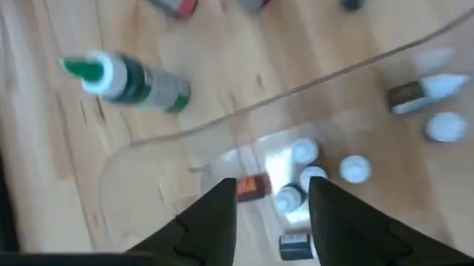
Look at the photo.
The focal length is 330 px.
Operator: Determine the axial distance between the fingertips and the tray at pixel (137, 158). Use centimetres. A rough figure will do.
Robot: 19 cm
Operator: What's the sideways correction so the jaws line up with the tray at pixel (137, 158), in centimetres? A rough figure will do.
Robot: left 11 cm
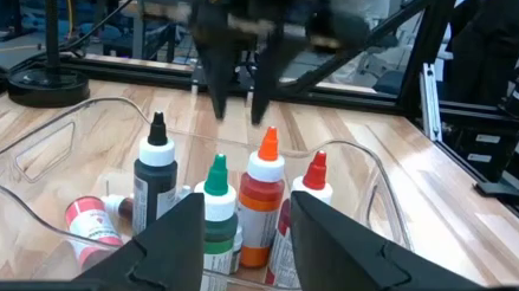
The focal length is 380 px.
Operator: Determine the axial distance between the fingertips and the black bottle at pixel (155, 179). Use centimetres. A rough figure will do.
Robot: 17 cm
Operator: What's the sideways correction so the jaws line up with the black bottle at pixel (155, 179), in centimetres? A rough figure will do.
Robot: left 6 cm
